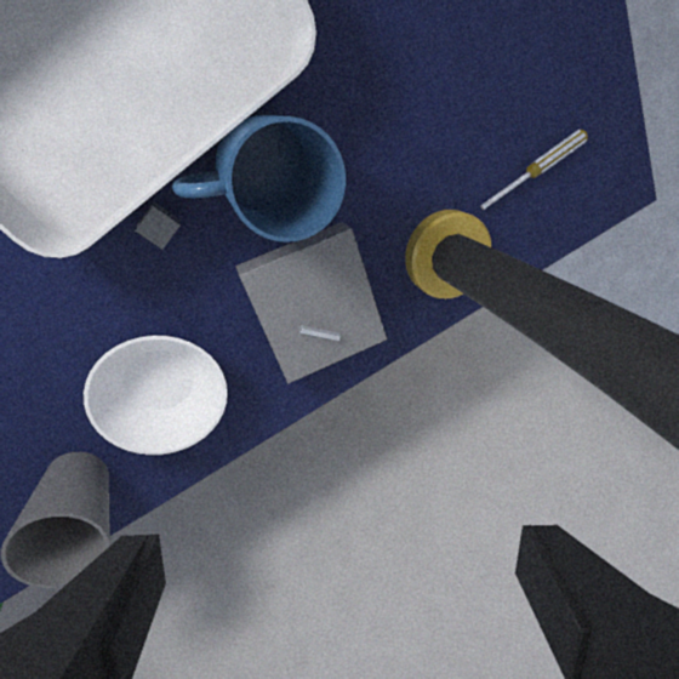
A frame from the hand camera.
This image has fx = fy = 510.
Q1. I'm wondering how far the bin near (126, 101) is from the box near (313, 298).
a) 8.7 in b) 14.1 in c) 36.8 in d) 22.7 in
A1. a) 8.7 in

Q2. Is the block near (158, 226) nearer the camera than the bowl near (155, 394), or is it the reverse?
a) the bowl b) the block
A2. b) the block

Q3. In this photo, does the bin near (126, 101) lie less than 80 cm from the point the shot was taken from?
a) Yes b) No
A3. a) Yes

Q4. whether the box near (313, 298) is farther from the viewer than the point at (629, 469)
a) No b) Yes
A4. a) No

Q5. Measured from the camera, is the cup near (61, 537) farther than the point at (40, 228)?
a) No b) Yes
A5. b) Yes

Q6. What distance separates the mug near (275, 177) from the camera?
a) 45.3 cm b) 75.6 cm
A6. a) 45.3 cm

